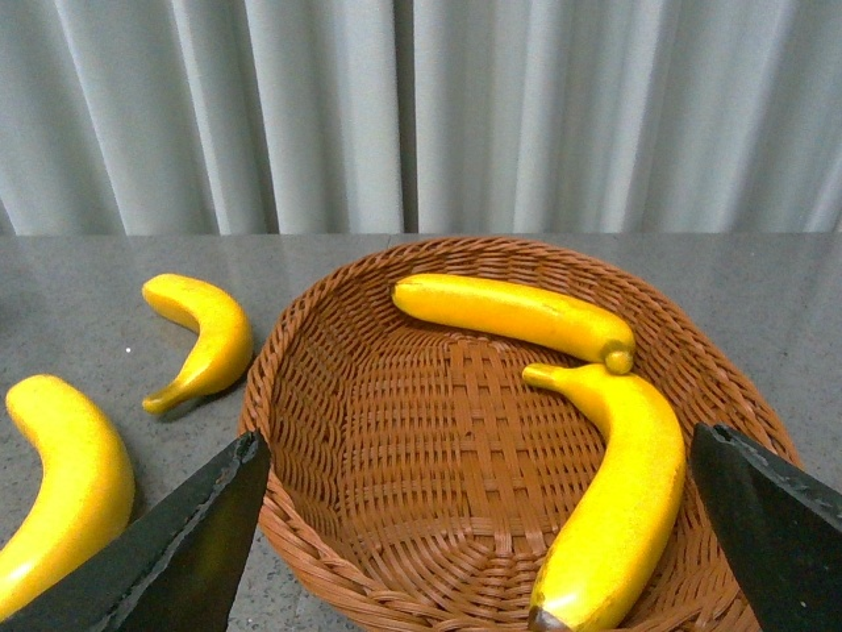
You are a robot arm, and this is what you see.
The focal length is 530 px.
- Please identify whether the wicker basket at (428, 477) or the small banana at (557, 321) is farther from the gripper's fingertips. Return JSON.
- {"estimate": "small banana"}
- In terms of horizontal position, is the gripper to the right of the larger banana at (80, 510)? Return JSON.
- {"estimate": true}
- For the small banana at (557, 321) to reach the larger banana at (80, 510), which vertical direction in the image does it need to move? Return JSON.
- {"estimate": "down"}
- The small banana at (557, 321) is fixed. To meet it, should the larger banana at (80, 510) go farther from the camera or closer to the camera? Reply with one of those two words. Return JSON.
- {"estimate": "farther"}
